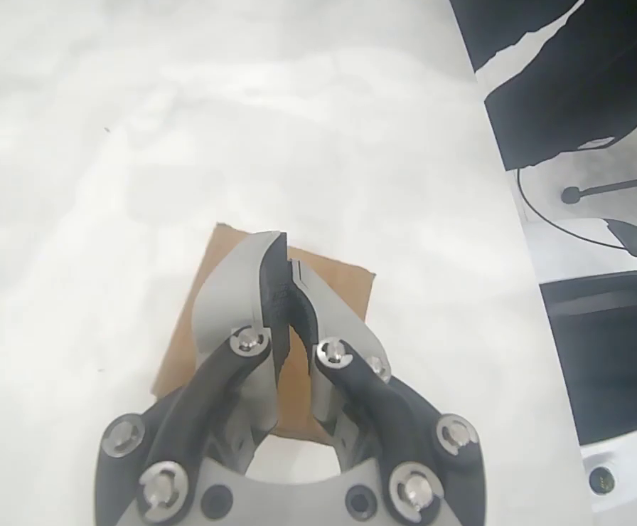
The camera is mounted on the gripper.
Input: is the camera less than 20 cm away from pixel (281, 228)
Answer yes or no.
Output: No.
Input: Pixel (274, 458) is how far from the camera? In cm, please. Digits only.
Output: 20.9
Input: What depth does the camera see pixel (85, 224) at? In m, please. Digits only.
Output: 0.218
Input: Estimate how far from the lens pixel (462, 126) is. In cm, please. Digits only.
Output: 32.6
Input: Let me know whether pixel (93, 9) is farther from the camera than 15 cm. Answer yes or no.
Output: Yes.
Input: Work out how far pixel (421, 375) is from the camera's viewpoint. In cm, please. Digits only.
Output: 24.8
